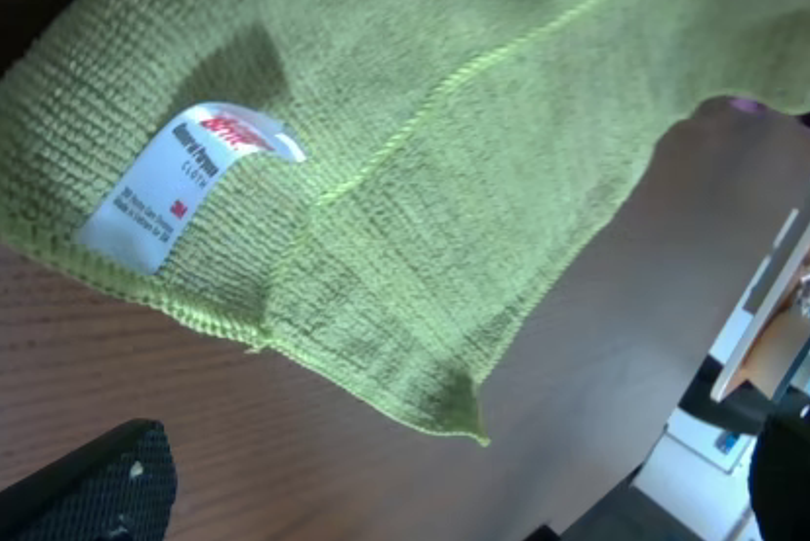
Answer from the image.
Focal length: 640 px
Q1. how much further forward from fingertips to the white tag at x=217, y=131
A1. about 0.032 m

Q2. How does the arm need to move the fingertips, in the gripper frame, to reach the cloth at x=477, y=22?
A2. 0.007 m to the right, then 0.049 m up, then 0.082 m forward

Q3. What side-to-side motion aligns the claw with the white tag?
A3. 0.039 m to the left

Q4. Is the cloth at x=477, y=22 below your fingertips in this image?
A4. no

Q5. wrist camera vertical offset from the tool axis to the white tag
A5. 0.039 m up

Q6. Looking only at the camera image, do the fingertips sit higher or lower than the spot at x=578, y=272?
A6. lower

